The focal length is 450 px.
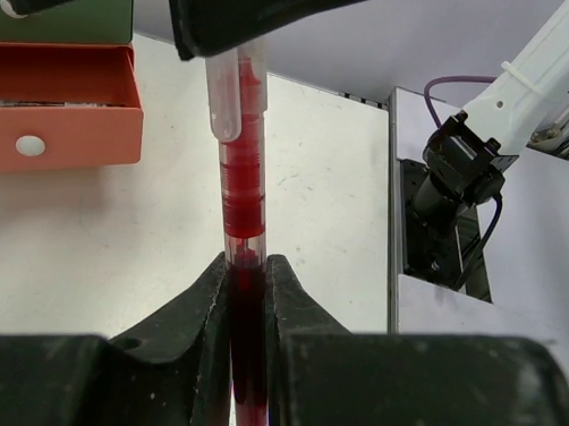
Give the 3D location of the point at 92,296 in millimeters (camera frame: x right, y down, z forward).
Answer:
(-177, 77, 403)

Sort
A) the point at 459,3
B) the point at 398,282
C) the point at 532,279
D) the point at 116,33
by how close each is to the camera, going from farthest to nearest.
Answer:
the point at 459,3
the point at 532,279
the point at 398,282
the point at 116,33

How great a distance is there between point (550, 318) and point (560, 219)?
0.198m

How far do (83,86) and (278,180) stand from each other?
247 mm

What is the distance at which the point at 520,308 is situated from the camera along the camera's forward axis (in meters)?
0.534

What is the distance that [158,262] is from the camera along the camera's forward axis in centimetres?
44.4

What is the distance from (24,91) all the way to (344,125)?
0.427m

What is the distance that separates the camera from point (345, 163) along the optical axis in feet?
2.032

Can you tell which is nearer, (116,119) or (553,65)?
(116,119)

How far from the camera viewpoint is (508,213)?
64.3 cm

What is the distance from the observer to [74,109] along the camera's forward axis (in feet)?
1.147

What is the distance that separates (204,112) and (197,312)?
21.76 inches

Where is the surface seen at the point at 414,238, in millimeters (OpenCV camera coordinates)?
(158, 31, 548)

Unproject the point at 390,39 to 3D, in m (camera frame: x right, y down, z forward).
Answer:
(0.169, -0.278, 0.716)

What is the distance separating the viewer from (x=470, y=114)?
46.7 cm

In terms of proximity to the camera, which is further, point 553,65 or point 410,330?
point 410,330

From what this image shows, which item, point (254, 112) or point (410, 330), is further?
point (410, 330)

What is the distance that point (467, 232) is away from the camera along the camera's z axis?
0.588 m

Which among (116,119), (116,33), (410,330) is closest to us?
(116,119)

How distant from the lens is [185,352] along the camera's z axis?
6.5 centimetres

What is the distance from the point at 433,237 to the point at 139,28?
1.907 ft

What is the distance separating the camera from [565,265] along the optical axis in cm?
60.3

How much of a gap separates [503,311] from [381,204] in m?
0.190
